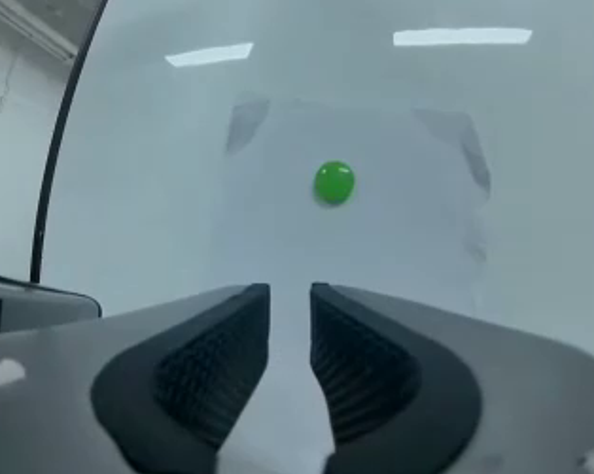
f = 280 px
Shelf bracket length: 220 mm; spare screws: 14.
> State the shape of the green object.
Round
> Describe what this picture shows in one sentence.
A gripper with two dark, ridged fingers points toward a glossy whiteboard-like surface, where a small round green object sits on a taped-up sheet of white paper.
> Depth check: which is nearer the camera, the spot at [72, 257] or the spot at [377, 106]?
the spot at [377, 106]
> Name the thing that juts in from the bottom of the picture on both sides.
Gripper fingers
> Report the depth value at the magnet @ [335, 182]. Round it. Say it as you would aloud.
twenty-one centimetres
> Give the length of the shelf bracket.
The shelf bracket is 220 mm long.
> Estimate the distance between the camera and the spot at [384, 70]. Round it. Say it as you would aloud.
twenty-one centimetres
